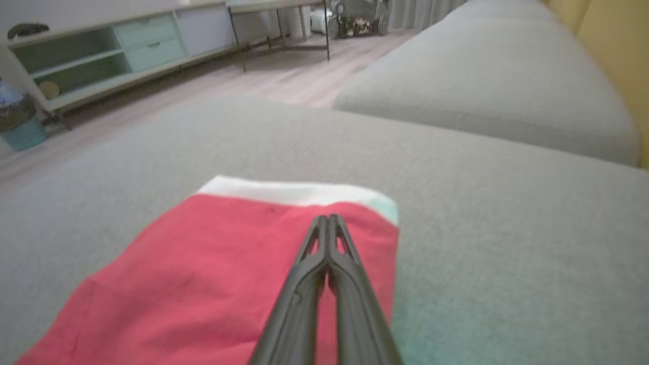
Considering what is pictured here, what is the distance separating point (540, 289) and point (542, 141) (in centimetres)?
36.8

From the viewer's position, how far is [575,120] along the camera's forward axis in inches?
14.87

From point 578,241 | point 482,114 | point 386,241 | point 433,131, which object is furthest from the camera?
point 482,114

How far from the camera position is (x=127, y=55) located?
1.624m

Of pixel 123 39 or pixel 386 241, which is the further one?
pixel 123 39

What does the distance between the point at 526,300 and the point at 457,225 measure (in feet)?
0.198

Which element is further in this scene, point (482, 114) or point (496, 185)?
point (482, 114)

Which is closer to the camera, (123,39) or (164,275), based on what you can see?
(164,275)

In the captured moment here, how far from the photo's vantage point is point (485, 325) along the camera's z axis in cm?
12.9

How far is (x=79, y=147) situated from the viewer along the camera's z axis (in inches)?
50.73

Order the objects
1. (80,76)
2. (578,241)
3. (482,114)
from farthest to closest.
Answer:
(80,76)
(482,114)
(578,241)

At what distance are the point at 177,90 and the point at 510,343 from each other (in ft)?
7.531

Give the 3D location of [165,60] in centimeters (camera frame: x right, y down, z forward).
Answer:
(-119.3, -106.8, 182.5)

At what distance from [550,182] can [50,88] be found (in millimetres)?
2279

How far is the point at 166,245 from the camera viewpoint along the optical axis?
0.131 m

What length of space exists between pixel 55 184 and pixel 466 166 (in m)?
0.487

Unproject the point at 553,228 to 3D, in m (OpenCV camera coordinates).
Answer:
(0.160, 0.018, 0.170)

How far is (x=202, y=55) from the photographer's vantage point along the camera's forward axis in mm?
2036

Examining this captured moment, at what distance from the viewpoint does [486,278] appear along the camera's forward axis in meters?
0.148

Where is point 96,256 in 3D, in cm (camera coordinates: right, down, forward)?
(-19.2, 4.5, 20.3)

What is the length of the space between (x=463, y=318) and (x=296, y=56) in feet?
8.825

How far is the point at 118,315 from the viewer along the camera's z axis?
0.122 metres

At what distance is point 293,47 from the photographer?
2.313 metres
